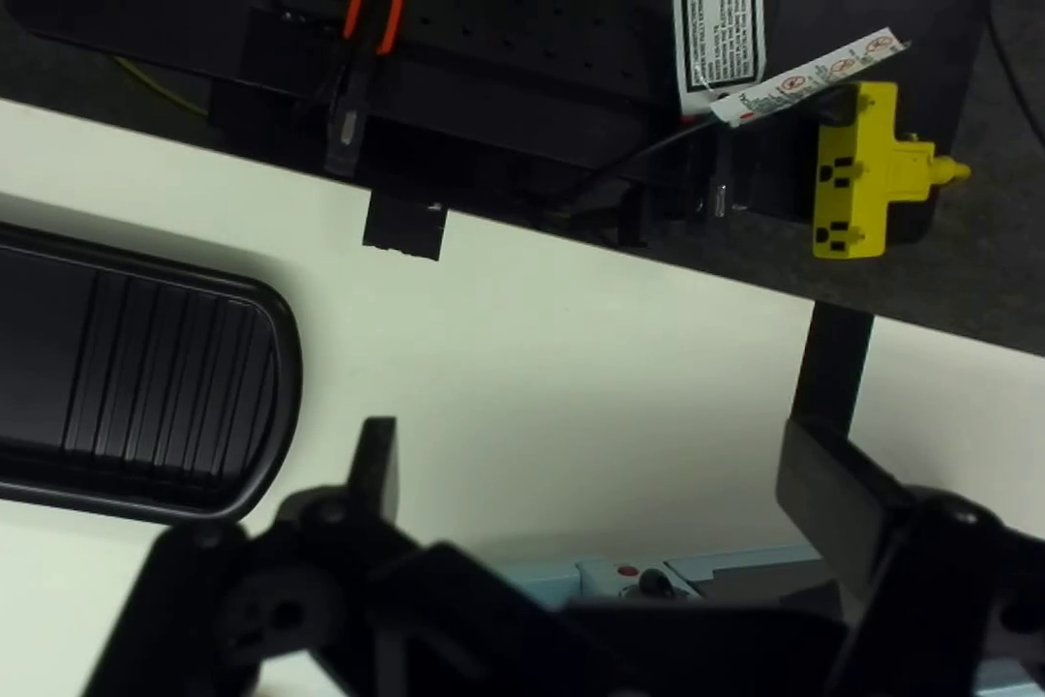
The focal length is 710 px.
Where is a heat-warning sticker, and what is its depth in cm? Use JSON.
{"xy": [718, 45], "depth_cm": 42.9}
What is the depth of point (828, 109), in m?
0.452
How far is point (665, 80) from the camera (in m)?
0.456
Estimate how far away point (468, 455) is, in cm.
48.4
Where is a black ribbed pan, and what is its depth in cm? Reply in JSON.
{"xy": [69, 371], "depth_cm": 43.3}
